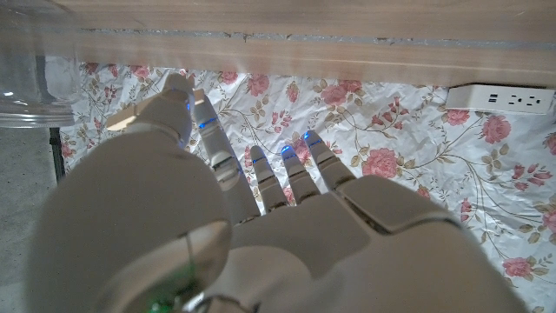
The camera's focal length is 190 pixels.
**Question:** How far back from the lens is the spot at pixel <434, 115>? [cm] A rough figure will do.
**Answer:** 47 cm

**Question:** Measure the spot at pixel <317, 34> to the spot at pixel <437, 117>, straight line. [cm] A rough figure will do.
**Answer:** 42 cm

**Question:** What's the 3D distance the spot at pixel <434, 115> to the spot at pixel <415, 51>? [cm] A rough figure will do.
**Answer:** 29 cm

